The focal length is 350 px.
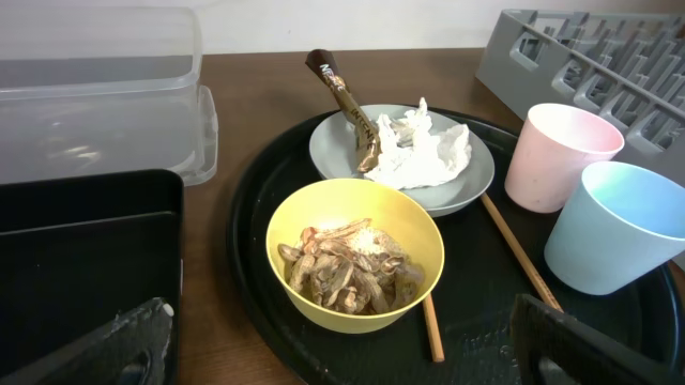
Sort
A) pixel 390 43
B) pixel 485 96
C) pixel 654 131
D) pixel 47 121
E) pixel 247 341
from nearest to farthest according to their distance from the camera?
pixel 247 341
pixel 47 121
pixel 654 131
pixel 485 96
pixel 390 43

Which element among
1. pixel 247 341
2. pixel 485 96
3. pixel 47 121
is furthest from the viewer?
pixel 485 96

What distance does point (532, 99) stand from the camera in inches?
18.30

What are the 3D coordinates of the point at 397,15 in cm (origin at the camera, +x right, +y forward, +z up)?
(9.5, 60.2, 31.1)

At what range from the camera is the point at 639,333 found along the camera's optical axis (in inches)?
10.16

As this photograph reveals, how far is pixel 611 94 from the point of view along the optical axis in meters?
0.369

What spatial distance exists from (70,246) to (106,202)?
41mm

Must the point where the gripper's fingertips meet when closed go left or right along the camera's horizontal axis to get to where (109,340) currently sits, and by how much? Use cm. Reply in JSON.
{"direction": "left", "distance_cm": 4.7}

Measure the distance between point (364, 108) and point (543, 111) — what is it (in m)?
0.188

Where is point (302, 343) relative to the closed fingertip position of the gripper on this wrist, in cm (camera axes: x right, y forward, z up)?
(-2.6, 13.4, -6.6)

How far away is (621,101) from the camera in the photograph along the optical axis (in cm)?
36.2

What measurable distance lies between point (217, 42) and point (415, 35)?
1.139 ft

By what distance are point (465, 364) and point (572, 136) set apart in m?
0.238

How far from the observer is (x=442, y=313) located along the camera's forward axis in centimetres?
25.5

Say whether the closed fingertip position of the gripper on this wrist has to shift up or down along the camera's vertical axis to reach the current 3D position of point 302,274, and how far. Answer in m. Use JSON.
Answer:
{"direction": "down", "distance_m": 0.022}

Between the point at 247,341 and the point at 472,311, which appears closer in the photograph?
the point at 247,341

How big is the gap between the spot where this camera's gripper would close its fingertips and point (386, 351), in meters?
0.157

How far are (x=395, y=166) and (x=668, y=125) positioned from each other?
0.256m

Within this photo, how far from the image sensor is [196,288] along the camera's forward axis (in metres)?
0.254

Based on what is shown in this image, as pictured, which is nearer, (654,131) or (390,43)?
(654,131)

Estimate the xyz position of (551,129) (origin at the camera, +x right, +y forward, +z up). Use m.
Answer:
(0.201, 0.332, 0.062)

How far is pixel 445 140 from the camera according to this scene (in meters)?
0.361

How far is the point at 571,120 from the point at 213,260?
0.344 metres

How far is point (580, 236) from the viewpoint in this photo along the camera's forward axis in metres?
0.248

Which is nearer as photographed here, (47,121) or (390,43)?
(47,121)

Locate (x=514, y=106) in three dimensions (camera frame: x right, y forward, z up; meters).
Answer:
(0.246, 0.496, 0.126)

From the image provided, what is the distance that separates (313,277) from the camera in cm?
23.7
